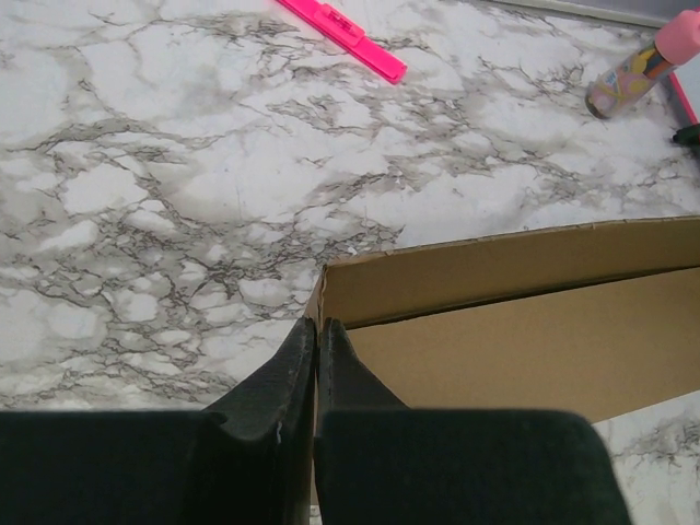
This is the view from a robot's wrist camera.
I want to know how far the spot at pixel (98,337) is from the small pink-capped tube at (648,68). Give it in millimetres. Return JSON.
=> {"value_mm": 566}
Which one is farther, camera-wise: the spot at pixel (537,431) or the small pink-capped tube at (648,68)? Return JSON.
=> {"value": "small pink-capped tube at (648,68)"}
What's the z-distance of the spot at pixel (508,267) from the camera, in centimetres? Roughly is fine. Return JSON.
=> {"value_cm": 19}
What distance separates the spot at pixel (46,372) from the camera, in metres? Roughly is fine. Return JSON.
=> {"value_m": 0.31}
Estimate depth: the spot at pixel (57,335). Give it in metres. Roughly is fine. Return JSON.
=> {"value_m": 0.32}
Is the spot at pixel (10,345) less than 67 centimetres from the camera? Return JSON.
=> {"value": true}
